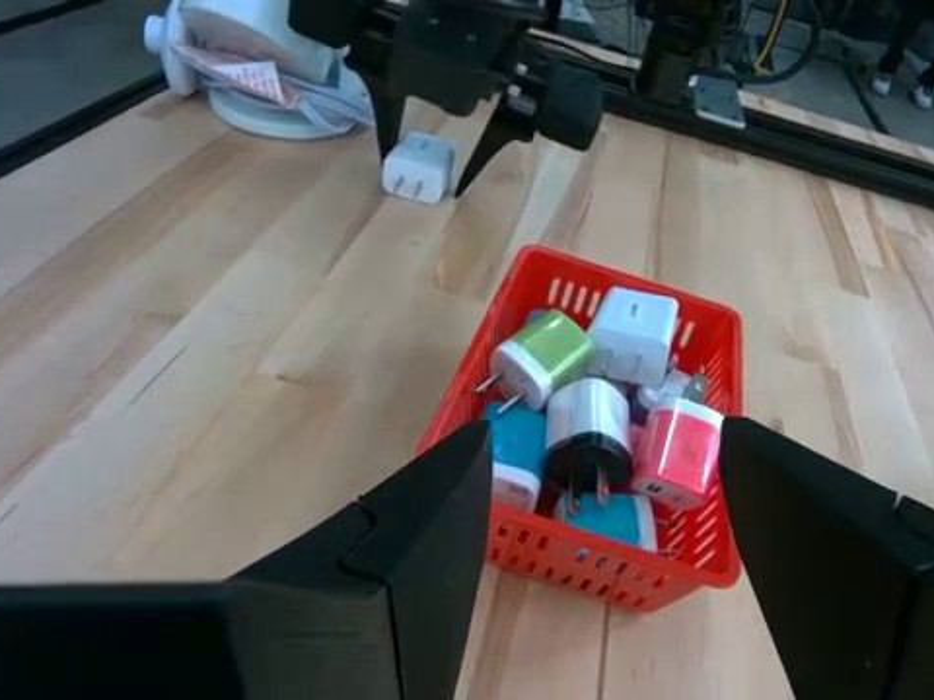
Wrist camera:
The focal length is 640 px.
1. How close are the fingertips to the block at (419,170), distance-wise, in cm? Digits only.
34.6
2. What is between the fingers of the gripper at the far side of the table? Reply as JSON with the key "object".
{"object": "white plug adapter"}
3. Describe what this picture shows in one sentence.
A red plastic basket full of colourful plug adapters sits on a wooden table between dark gripper jaws, while another gripper at the far side has a white adapter between its fingers.
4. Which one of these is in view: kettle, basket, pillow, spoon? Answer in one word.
Basket
